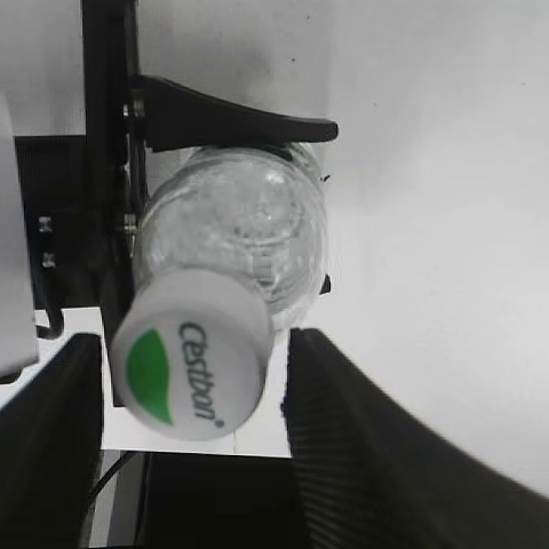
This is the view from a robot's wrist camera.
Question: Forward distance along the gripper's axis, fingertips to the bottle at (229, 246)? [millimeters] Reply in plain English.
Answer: Around 44 mm forward.

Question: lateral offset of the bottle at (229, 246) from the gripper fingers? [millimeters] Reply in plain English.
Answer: From here, 10 mm to the right.

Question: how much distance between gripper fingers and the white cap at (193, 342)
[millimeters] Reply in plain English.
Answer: About 18 mm straight-line.

